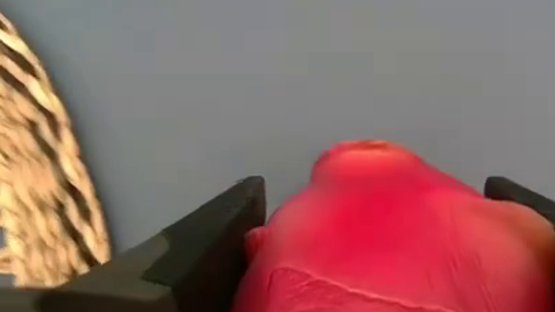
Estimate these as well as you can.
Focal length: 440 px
[request] What's the z-distance of point (452, 222) from the camera? [centimetres] Roughly is fine.
[reply] 7 centimeters
[request] Is point (259, 32) or is point (327, 290) the farther one from the camera?
[reply] point (259, 32)
[request] What's the camera's distance to point (432, 34)? [centimetres] Roughly is fine.
[reply] 18 centimeters
